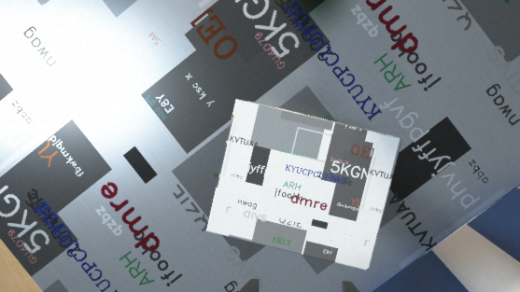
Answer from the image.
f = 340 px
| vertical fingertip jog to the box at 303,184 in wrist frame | 4.1 cm up |
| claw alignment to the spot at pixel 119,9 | 15.0 cm to the left / 16.8 cm up |
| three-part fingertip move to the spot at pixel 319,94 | 1.5 cm to the right / 9.8 cm up / 11.8 cm forward |
